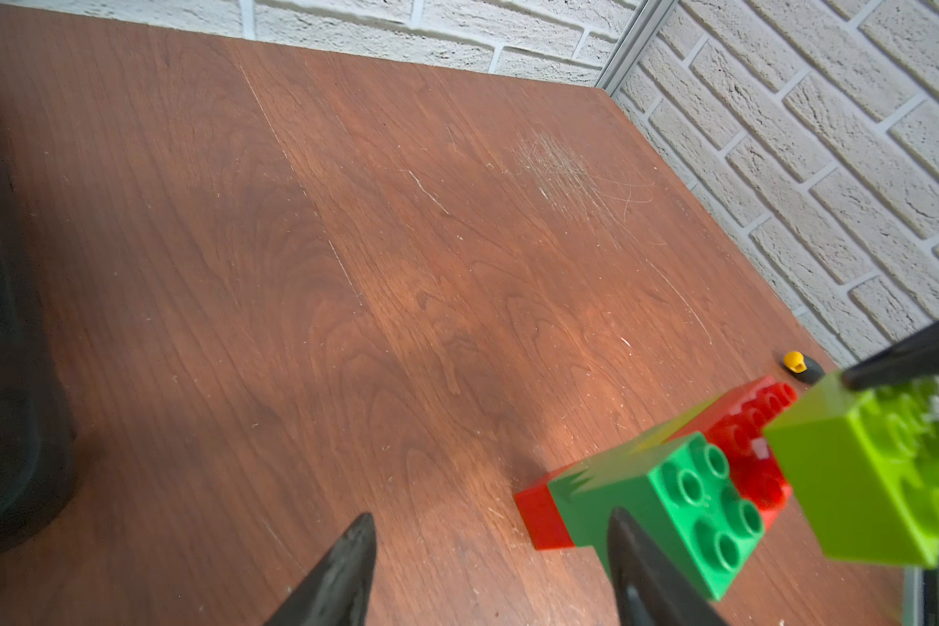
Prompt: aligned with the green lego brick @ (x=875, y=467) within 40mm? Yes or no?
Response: no

